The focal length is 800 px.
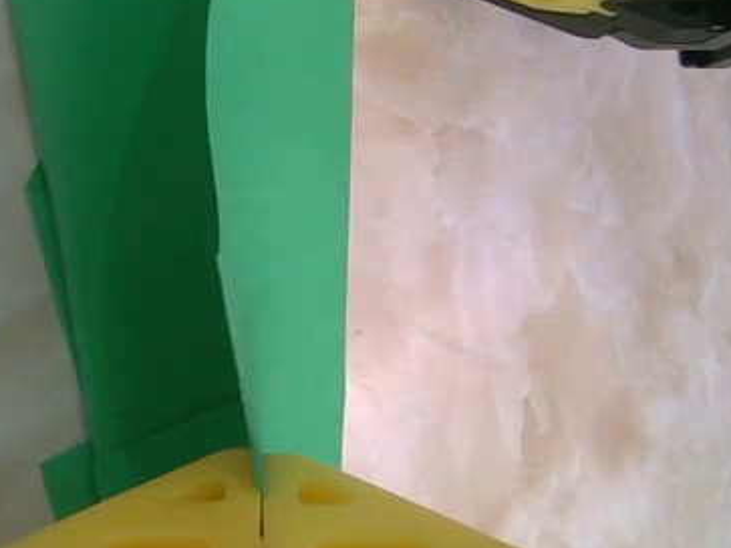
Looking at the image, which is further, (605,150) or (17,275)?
(605,150)

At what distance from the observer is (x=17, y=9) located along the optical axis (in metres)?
0.098

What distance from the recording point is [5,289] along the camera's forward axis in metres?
0.097

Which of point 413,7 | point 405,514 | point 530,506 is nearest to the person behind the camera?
point 405,514

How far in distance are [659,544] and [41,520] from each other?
0.606 ft

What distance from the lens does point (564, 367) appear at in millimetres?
202

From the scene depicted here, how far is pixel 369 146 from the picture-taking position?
0.498ft

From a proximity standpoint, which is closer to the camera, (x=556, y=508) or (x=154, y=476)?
(x=154, y=476)

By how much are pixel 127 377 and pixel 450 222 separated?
0.272 feet

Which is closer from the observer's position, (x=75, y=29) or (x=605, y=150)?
(x=75, y=29)

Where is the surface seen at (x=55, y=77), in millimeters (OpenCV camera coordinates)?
(-42, -27, 102)

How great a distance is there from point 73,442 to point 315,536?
46 millimetres

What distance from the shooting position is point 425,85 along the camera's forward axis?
16.6 centimetres

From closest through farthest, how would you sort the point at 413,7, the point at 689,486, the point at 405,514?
the point at 405,514
the point at 413,7
the point at 689,486

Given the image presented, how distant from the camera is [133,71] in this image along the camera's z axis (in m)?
0.111

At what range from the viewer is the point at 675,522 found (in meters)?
0.242

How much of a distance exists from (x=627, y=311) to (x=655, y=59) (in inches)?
3.30

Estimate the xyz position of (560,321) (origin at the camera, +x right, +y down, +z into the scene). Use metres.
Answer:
(0.046, 0.011, 0.201)

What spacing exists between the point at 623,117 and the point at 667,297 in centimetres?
5.5

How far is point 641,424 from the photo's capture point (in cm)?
23.1

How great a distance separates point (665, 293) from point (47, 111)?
0.199 meters

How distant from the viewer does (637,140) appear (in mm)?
242

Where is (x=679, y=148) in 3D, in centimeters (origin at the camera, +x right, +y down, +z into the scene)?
(9.9, -4.1, 26.5)
